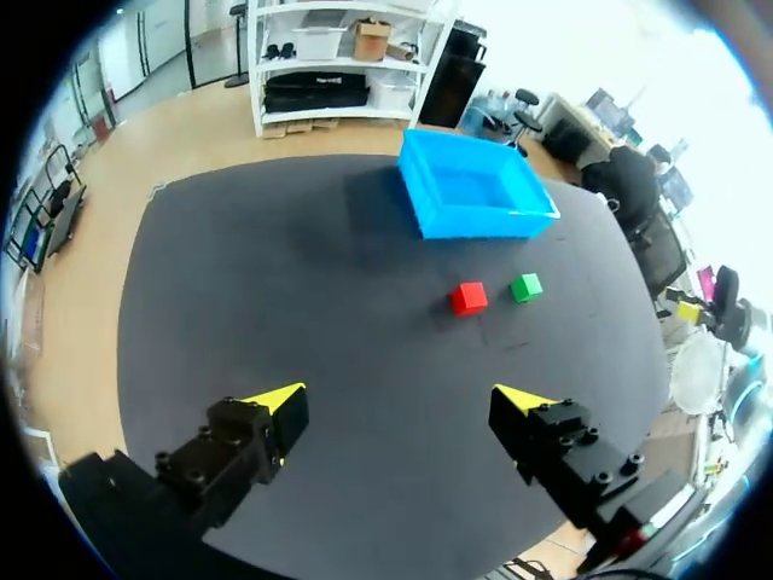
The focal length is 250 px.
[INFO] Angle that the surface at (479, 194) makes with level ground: 2 degrees
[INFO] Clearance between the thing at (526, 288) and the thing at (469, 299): 6.7 centimeters
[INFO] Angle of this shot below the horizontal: 64 degrees
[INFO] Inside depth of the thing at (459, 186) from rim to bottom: 6.7 centimeters
